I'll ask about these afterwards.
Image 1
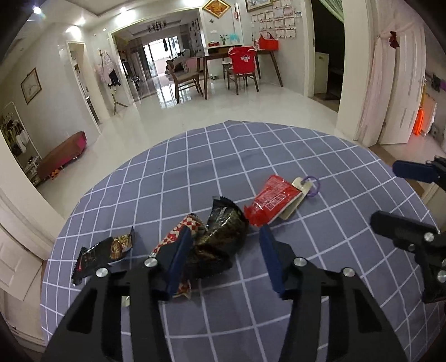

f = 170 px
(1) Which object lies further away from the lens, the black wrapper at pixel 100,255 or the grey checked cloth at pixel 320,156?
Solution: Depth comparison of the black wrapper at pixel 100,255 and the grey checked cloth at pixel 320,156: the farther is the grey checked cloth.
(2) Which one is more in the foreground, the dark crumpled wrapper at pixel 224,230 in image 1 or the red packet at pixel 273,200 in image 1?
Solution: Of the dark crumpled wrapper at pixel 224,230 in image 1 and the red packet at pixel 273,200 in image 1, the camera is closer to the dark crumpled wrapper.
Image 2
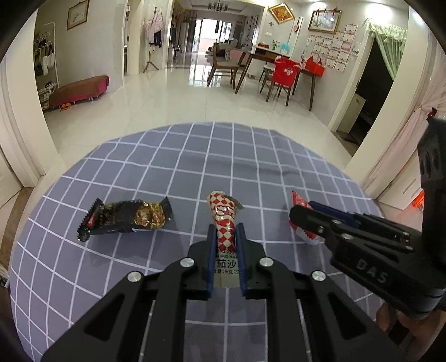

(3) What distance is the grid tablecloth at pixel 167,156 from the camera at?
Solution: The grid tablecloth at pixel 167,156 appears at a camera distance of 19.7 cm.
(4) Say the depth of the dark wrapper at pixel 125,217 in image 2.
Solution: From where the picture was taken, the dark wrapper at pixel 125,217 in image 2 is about 11.8 cm away.
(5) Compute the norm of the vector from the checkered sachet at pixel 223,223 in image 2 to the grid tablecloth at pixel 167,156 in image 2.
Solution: distance from the checkered sachet at pixel 223,223 in image 2 to the grid tablecloth at pixel 167,156 in image 2 is roughly 12.4 cm
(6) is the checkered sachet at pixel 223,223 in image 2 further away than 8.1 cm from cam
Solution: Yes
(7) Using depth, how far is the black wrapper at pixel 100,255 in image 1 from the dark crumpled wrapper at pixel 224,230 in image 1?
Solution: distance from the black wrapper at pixel 100,255 in image 1 to the dark crumpled wrapper at pixel 224,230 in image 1 is roughly 12.2 cm
